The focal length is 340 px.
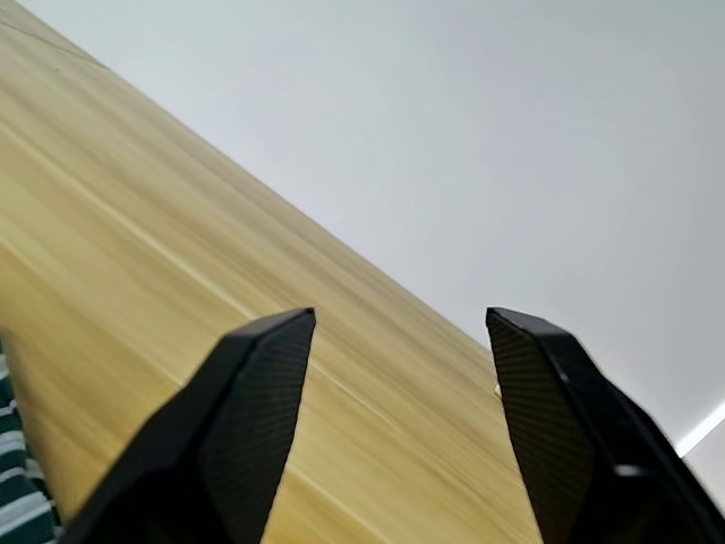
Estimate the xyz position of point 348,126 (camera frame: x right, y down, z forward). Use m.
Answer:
(-0.040, -0.282, 0.596)

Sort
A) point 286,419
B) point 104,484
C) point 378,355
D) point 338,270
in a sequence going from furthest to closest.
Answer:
point 338,270 > point 378,355 > point 286,419 > point 104,484

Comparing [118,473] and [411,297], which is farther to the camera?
[411,297]

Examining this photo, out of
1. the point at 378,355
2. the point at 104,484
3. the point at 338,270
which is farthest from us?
the point at 338,270

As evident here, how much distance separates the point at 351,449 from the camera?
0.917 feet

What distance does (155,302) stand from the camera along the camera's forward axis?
0.904 feet

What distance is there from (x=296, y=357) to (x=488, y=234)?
0.598 meters

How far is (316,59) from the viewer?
56.2 cm

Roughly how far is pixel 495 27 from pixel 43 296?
2.019 feet

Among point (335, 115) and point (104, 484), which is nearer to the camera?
point (104, 484)

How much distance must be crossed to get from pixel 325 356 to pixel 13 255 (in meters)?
0.253

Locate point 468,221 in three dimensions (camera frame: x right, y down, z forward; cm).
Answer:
(17.6, -12.3, 62.3)

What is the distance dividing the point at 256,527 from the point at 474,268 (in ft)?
2.069

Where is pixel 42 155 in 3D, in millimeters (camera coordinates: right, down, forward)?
(-321, -130, 331)

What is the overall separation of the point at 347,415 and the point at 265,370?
0.836 ft

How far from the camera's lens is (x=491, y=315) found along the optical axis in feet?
0.313

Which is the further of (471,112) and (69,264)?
(471,112)

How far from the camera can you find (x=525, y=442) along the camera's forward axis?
0.076 m

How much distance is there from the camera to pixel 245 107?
24.22 inches

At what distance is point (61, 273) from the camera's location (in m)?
0.249

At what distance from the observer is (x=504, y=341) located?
0.284 ft

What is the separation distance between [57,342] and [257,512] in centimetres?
22.5

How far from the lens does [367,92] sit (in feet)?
1.858
